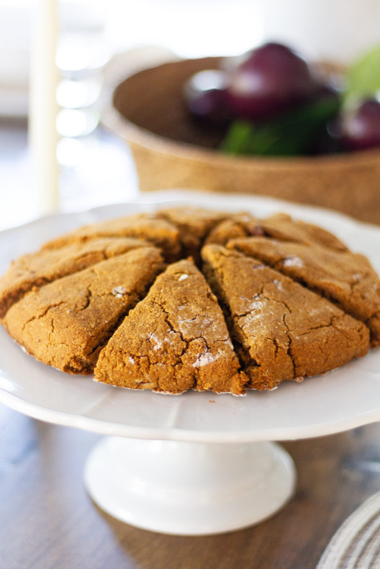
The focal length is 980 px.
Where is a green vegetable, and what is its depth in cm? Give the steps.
Pixel: (282, 131)
Edge pixels: (221, 149), (336, 113)
Apparent size = √((336 - 221)² + (149 - 113)²) = 121 px
Actual size ≈ 9.6 cm
Distance from the camera = focal length × actual size / apparent size = 980 × 9.6 / 121 = 77.8 cm
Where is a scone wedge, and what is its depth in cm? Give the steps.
Pixel: (279, 321)
Edge pixels: (202, 255), (340, 365)
Apparent size = √((340 - 202)² + (365 - 255)²) = 176 px
Actual size ≈ 9.6 cm
Distance from the camera = focal length × actual size / apparent size = 980 × 9.6 / 176 = 53.5 cm
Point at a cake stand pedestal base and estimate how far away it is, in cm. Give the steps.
Pixel: (188, 484)
Edge pixels: (84, 480), (292, 486)
Apparent size = √((292 - 84)² + (486 - 480)²) = 208 px
Actual size ≈ 12.4 cm
Distance from the camera = focal length × actual size / apparent size = 980 × 12.4 / 208 = 58.4 cm
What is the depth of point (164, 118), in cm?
86.1
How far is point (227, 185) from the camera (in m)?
0.742
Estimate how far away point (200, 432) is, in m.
0.472
